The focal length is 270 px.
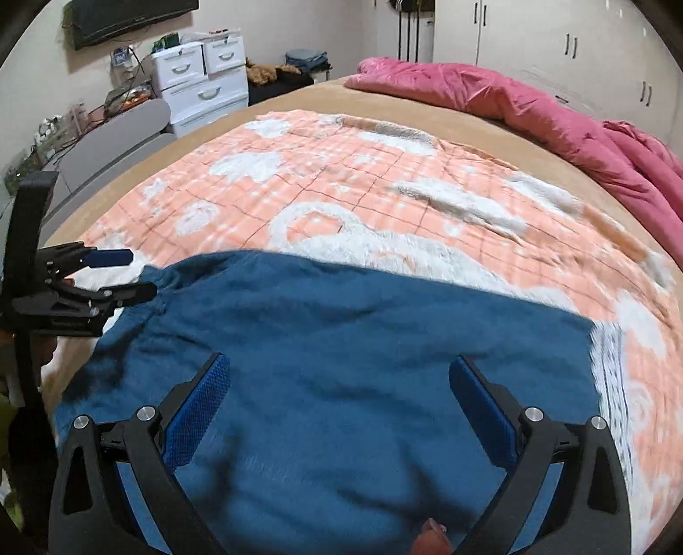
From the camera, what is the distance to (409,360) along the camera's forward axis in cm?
18.4

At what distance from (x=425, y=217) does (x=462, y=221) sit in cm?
4.7

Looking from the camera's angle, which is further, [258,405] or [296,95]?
[296,95]

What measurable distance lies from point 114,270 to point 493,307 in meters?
0.419

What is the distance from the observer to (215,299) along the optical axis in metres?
0.204

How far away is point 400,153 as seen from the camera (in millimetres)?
404

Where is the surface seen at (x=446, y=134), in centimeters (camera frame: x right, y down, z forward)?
(23.3, -31.9, 50.8)

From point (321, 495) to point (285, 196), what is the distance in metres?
0.311

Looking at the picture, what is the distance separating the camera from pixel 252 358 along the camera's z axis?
0.582 feet

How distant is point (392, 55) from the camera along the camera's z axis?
2277 mm

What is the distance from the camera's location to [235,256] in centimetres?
23.7

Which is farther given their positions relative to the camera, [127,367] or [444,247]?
[444,247]

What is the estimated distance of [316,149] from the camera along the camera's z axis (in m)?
0.414

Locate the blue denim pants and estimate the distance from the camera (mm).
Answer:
(343, 344), 192 mm

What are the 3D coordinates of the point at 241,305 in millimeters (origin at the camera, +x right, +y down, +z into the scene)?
(-78, 22, 201)

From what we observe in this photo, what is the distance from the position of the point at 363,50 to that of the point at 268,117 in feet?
9.780

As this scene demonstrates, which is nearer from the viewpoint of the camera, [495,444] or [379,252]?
[495,444]

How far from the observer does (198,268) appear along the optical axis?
8.95 inches
